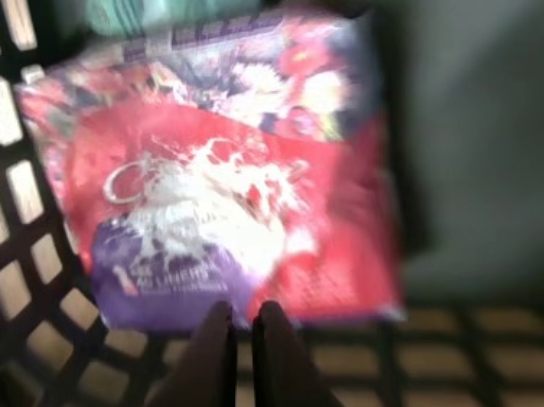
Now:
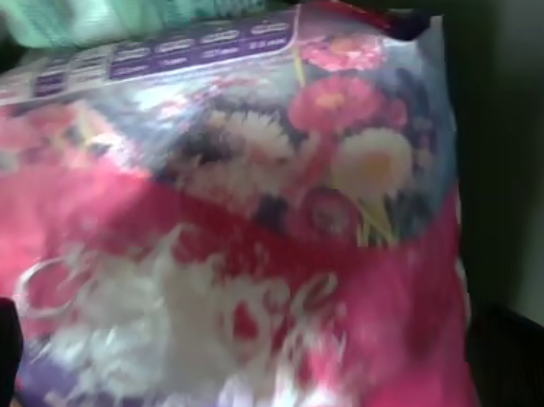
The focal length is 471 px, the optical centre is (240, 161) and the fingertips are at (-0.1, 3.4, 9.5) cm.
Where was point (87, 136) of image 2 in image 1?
[158, 82]
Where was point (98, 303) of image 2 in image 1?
[160, 192]
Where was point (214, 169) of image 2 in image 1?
[235, 99]
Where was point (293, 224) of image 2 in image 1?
[282, 128]
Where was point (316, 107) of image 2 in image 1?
[295, 60]
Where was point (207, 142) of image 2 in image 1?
[231, 82]
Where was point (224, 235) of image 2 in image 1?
[241, 139]
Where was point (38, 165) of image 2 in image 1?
[125, 102]
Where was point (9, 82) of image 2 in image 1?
[106, 52]
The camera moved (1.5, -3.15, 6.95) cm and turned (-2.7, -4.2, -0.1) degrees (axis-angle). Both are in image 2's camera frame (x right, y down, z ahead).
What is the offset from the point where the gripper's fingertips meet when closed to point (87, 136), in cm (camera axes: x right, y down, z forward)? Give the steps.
In image 1: (158, 82)
Lens distortion: small
With the camera's turn undone = (158, 82) rotated by (2.7, 4.2, 0.1) degrees = (193, 60)
Disparity in x = 193 − 87 = 106 px
Pixels from centre = 193 − 240 = -47 px
Depth = (focal length × move right − pixels from centre × move ahead) / disparity = (471 × 1.5 − (-47) × 6.95) / 106 = (706.5 − (-326.65)) / 106 = 1033.15 / 106 = 9.7 cm
Right of the camera = (x − centre x) × depth / focal length = (87 − 240) × 9.7 / 471 = -3.2 cm
Down from the camera = (y − centre y) × depth / focal length = (136 − 161) × 9.7 / 471 = -0.5 cm
From the fingertips = (right, down, depth) − fingertips = (-3.2, -0.5, 9.7) − (-0.1, 3.4, 9.5) = (-3.1, -3.9, 0.2) cm
Between the fingers? no
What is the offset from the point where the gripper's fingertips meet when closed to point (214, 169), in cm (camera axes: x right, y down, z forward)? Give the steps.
In image 1: (235, 99)
Lens distortion: small
With the camera's turn undone = (235, 99) rotated by (2.7, 4.2, 0.1) degrees = (270, 76)
Disparity in y = 76 − 169 = -93 px
Pixels from centre = 76 − 161 = -85 px
Depth = (focal length × move down − pixels from centre × move ahead) / disparity = (471 × (-3.15) − (-85) × 6.95) / (-93) = (-1483.65 − (-590.75)) / (-93) = -892.9 / (-93) = 9.6 cm
Right of the camera = (x − centre x) × depth / focal length = (214 − 240) × 9.6 / 471 = -0.5 cm
Down from the camera = (y − centre y) × depth / focal length = (169 − 161) × 9.6 / 471 = 0.2 cm
From the fingertips = (right, down, depth) − fingertips = (-0.5, 0.2, 9.6) − (-0.1, 3.4, 9.5) = (-0.4, -3.2, 0.1) cm
Between the fingers? no
